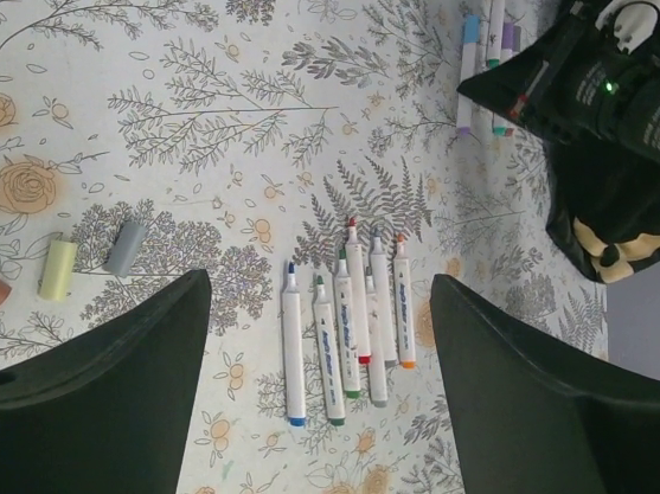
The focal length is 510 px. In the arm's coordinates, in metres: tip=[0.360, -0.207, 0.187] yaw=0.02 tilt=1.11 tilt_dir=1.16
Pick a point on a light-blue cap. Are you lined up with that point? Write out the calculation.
Light-blue cap: at (473, 18)
Going straight down, the gripper lands at: (125, 270)
Gap right in the picture ≈ 0.325 m
Gap up in the picture ≈ 0.246 m
Picture right, in the arm's axes = (cos(yaw), sin(yaw)) = (cos(0.02), sin(0.02)) = (1.000, 0.020)
Picture up, in the arm's axes = (-sin(yaw), cos(yaw)) = (-0.020, 1.000)
Move = gap right × picture right + gap up × picture up = 0.325 × (1.000, 0.020) + 0.246 × (-0.020, 1.000) = (0.320, 0.253) m
Target = tip + move = (0.360, -0.207) + (0.320, 0.253) = (0.680, 0.046) m
Distance to move = √(0.320² + 0.253²) = 0.408 m
Lined up (within 0.02 m)? 0.408 ≥ 0.02, so no
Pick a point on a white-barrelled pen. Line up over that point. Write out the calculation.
White-barrelled pen: at (322, 302)
Going straight down, the gripper lands at: (125, 270)
Gap right in the picture ≈ 0.142 m
Gap up in the picture ≈ -0.024 m
Picture right, in the arm's axes = (cos(yaw), sin(yaw)) = (cos(0.02), sin(0.02)) = (1.000, 0.020)
Picture up, in the arm's axes = (-sin(yaw), cos(yaw)) = (-0.020, 1.000)
Move = gap right × picture right + gap up × picture up = 0.142 × (1.000, 0.020) + (-0.024) × (-0.020, 1.000) = (0.142, -0.021) m
Target = tip + move = (0.360, -0.207) + (0.142, -0.021) = (0.502, -0.228) m
Distance to move = √(0.142² + (-0.021)²) = 0.144 m
Lined up before the move (within 0.02 m)? 0.144 ≥ 0.02, so no
